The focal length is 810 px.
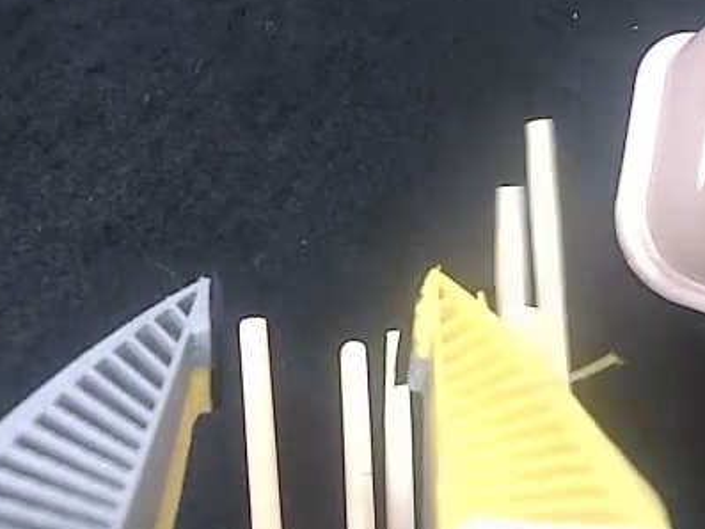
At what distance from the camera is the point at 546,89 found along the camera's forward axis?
202 millimetres

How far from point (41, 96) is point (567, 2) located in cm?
13.4

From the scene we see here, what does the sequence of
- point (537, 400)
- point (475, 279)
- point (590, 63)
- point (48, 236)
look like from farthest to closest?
point (590, 63) → point (475, 279) → point (48, 236) → point (537, 400)

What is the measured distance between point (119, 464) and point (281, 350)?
76 mm

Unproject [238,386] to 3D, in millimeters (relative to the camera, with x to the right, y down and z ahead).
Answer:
(-23, 25, 165)

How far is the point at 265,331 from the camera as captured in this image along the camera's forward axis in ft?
0.555

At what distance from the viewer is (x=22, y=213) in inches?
6.34

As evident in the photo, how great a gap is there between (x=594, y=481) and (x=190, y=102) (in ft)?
0.388

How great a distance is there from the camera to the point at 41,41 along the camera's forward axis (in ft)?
0.556

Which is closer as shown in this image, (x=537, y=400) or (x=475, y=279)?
(x=537, y=400)

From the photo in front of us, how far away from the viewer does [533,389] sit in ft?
0.370

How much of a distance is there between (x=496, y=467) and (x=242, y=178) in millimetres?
96

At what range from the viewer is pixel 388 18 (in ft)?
0.638

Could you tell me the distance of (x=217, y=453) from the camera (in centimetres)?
16.2

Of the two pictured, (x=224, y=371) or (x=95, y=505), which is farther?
(x=224, y=371)

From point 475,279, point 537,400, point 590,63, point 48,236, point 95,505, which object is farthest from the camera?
point 590,63

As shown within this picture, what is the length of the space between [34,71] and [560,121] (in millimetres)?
124

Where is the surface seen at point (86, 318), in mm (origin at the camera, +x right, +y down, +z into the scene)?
(-53, 11, 160)

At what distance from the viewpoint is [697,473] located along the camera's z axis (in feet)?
0.617

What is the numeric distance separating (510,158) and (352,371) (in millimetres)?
65

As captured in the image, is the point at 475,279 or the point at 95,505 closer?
the point at 95,505

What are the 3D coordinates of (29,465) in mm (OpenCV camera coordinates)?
(-36, 23, 92)

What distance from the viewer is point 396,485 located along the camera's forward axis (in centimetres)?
16.9
